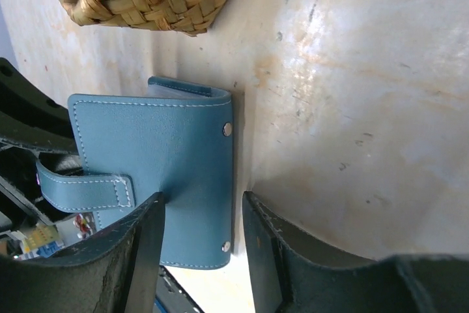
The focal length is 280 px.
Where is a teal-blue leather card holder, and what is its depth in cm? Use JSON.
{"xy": [155, 141], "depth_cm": 13.6}
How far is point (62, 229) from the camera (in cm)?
72.6
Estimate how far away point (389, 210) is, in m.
0.10
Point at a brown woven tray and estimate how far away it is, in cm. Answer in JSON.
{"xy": [182, 15], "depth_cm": 10.9}
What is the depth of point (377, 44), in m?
0.09
